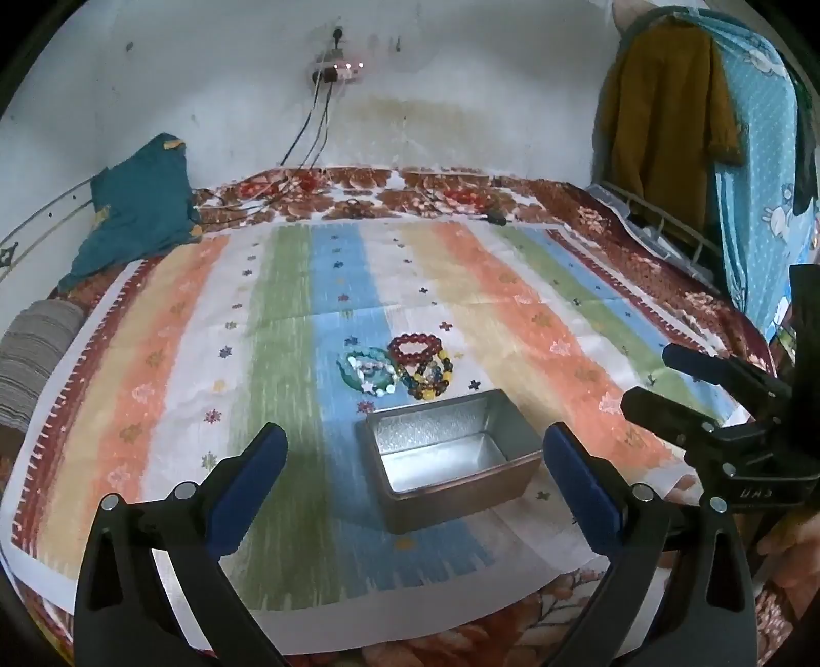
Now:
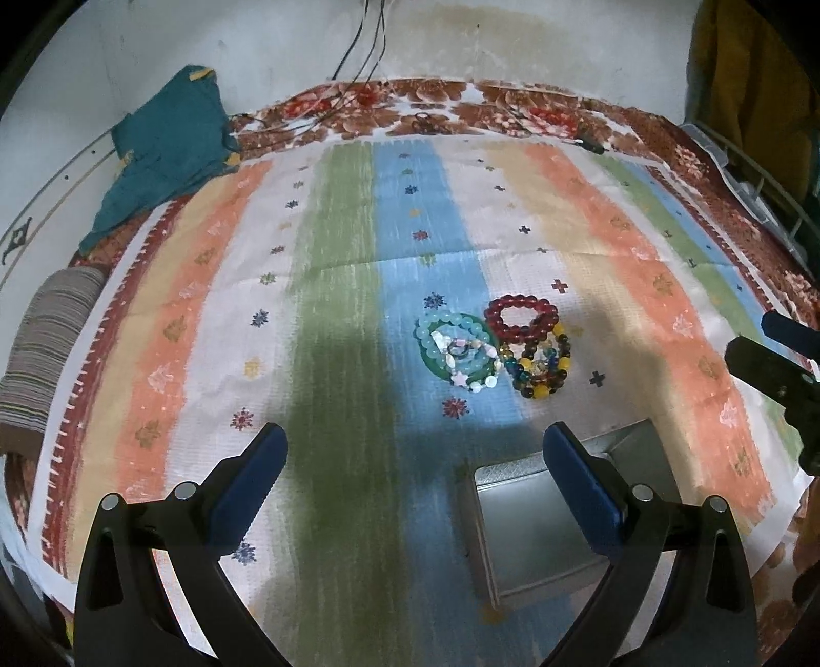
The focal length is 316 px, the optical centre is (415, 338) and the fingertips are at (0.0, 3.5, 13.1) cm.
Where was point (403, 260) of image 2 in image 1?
[330, 314]
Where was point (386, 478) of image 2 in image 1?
[316, 453]
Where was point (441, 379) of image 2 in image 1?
[355, 389]
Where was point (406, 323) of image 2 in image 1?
[331, 355]
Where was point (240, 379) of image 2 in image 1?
[210, 393]
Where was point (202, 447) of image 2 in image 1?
[179, 438]
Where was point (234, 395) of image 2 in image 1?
[206, 403]
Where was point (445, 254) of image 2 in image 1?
[360, 309]
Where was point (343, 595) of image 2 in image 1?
[283, 538]
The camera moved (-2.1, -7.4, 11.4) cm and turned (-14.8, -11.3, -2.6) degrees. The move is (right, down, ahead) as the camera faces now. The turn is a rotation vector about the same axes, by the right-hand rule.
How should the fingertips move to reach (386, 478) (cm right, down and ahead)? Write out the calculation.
Match in image 1: (316, 453)
Lens distortion: small
With the camera's turn undone = (316, 453) rotated by (14.8, 11.3, 2.6) degrees = (382, 361)
Disparity in y = 361 - 478 = -117 px
Pixels from centre = 361 - 338 = 23 px
Depth = (focal length · move down - pixels from centre · move ahead) / disparity = (316 · (-7.4) - 23 · 11.4) / (-117) = (-2338.4 - 262.2) / (-117) = -2600.6 / (-117) = 22.2 cm
Right of the camera ≈ -2.3 cm
Down from the camera ≈ 10.6 cm
From the fingertips = (right, down, depth) - fingertips = (-2.3, 10.6, 22.2) - (0.0, 3.5, 13.1) = (-2.3, 7.1, 9.1) cm
If I closed now, would that point be between the fingertips? no
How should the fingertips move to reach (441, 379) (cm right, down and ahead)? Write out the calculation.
Match in image 1: (355, 389)
Lens distortion: small
With the camera's turn undone = (355, 389) rotated by (14.8, 11.3, 2.6) degrees = (418, 305)
Disparity in y = 305 - 379 = -74 px
Pixels from centre = 305 - 338 = -33 px
Depth = (focal length · move down - pixels from centre · move ahead) / disparity = (316 · (-7.4) - (-33) · 11.4) / (-74) = (-2338.4 - (-376.2)) / (-74) = -1962.2 / (-74) = 26.5 cm
Right of the camera = (x - centre x) · depth / focal length = (441 - 415) · 26.5 / 316 = 2.2 cm
Down from the camera = (y - centre y) · depth / focal length = (379 - 338) · 26.5 / 316 = 3.4 cm
From the fingertips = (right, down, depth) - fingertips = (2.2, 3.4, 26.5) - (0.0, 3.5, 13.1) = (2.2, -0.1, 13.4) cm
If I closed now, would that point be between the fingertips? no
